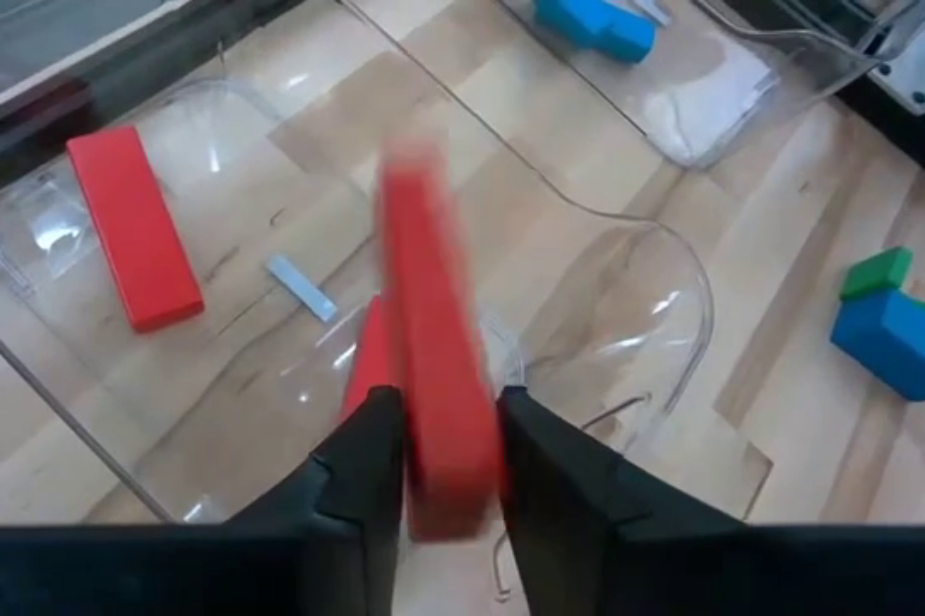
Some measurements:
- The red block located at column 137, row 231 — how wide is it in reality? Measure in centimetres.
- Around 2.9 cm, I'd say.
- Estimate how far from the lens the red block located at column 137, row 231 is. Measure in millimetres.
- Approximately 231 mm.
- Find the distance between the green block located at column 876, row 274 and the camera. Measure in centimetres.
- Estimated at 31.9 cm.
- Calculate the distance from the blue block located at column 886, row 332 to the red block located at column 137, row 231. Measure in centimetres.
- About 38.5 cm, straight-line.
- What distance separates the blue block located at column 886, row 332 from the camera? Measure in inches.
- About 11.8 in from the camera.
